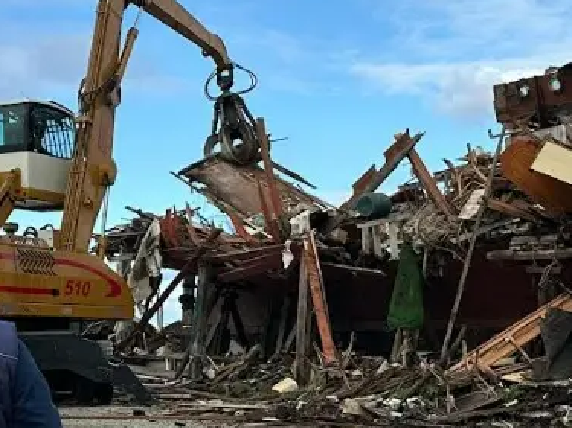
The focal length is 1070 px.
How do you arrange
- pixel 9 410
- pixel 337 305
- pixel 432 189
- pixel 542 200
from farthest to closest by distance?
pixel 337 305 → pixel 432 189 → pixel 542 200 → pixel 9 410

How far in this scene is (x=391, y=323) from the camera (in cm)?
1837

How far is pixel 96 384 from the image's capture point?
15.7 metres

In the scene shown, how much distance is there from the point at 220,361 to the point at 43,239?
21.2 feet

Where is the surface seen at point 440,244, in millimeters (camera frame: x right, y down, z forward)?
(2576, 513, 17698)

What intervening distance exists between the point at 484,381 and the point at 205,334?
8924 millimetres

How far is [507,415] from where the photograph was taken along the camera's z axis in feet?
43.1

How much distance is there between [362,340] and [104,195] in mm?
7344

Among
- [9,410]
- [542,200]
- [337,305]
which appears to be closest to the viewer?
[9,410]

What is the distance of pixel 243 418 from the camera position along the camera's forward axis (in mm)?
14321

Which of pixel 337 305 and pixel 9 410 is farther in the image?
pixel 337 305

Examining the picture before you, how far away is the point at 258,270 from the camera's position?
2120 centimetres

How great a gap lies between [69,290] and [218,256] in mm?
6597

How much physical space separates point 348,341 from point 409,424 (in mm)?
8573

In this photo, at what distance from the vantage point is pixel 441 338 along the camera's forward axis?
1927 centimetres

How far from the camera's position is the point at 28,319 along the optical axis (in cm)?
1502

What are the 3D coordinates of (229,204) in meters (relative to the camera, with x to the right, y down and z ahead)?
(-1.19, -0.18, 22.84)

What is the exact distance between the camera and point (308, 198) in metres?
21.6

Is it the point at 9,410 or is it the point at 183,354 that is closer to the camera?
the point at 9,410

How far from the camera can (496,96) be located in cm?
1890

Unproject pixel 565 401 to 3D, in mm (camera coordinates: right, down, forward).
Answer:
(3531, 2367, 13173)

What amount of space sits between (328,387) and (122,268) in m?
9.97
